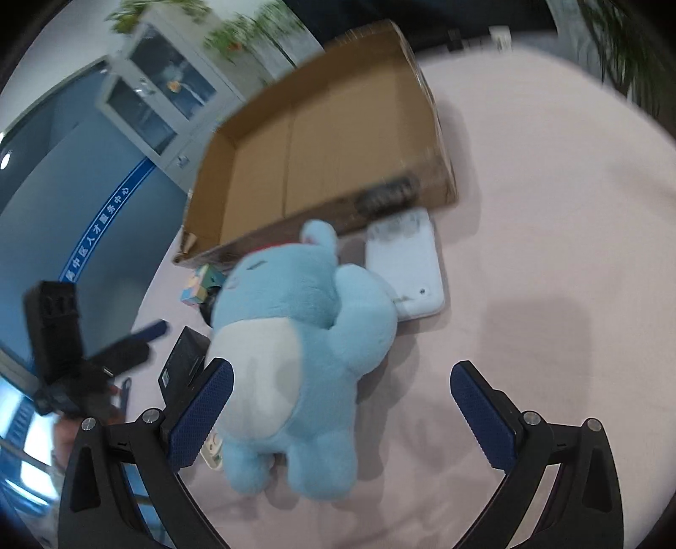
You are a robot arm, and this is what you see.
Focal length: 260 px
At what distance from the camera does the surface at (392, 193) appear? Tell me briefly. -> Roughly 22.0 centimeters from the viewpoint.
What is the depth value of the plush at (295, 346)? Tell me briefly. -> Estimated at 14.4 centimeters.
Does the surface at (305, 418) lie farther from the camera than the surface at (532, 239)? -> No
Depth estimate for the surface at (252, 343), please. Tell me briefly. -> Depth: 15.2 centimeters.
